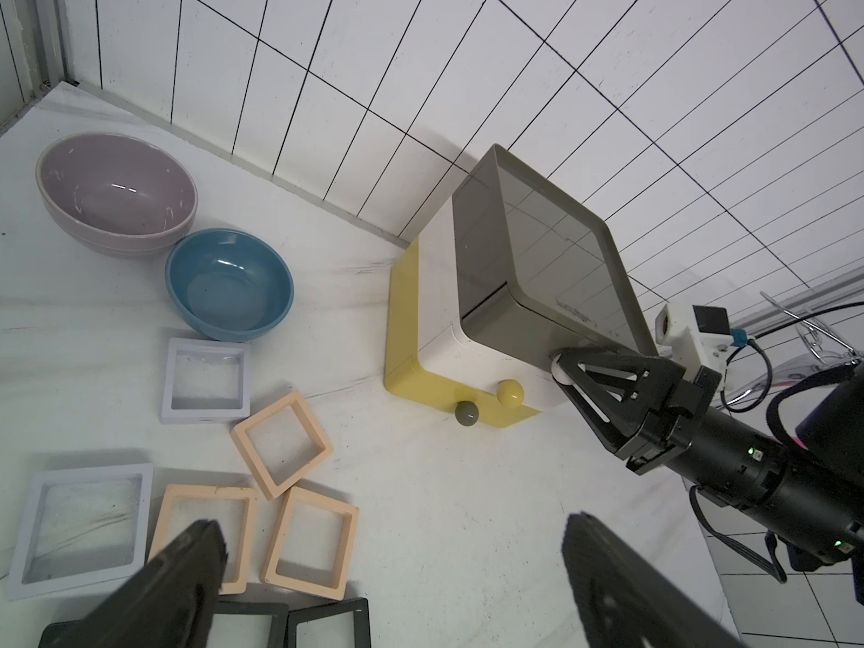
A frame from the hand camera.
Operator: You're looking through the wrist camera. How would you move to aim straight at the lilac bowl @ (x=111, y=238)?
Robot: Jog 22.5 cm left and 1.1 cm up.
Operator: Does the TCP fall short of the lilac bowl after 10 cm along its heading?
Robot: Yes.
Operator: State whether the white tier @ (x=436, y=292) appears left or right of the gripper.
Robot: The answer is right.
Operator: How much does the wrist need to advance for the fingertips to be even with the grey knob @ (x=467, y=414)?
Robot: About 28.0 cm, forward only.
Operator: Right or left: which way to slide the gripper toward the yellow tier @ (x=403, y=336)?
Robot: The yellow tier @ (x=403, y=336)? right.
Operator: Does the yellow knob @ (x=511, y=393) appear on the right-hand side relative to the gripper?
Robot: Yes.
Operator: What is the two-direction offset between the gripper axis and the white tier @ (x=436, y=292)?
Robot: To line the gripper up with the white tier @ (x=436, y=292) in its own frame, it should move 6.1 cm right and 6.2 cm down.
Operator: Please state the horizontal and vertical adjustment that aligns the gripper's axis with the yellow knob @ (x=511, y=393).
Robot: You'd move 13.7 cm right and 14.5 cm down.
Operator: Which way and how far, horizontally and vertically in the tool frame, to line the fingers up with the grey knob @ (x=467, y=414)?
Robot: The alignment correction needed for the grey knob @ (x=467, y=414) in the gripper frame is 10.3 cm right and 19.7 cm down.
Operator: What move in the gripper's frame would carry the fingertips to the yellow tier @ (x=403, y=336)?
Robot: The gripper should go 2.7 cm right, 12.1 cm down and 32.2 cm forward.
